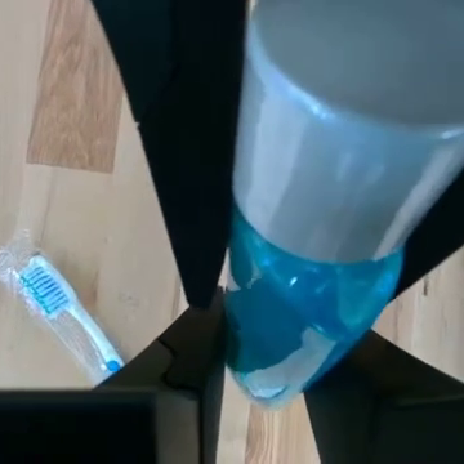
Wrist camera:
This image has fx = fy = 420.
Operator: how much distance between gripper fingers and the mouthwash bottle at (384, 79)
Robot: about 0.078m
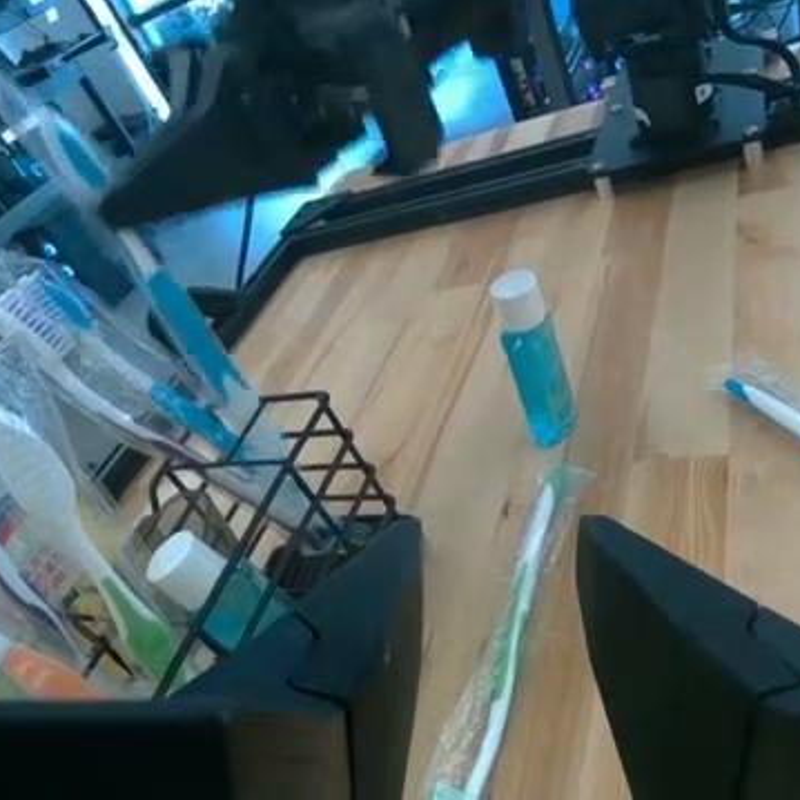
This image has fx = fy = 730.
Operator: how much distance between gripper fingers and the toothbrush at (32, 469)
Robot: about 0.135m
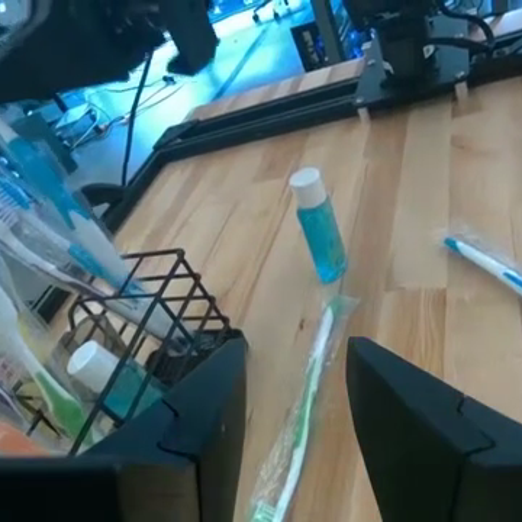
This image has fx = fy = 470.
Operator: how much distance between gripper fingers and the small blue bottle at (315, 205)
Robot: about 0.233m
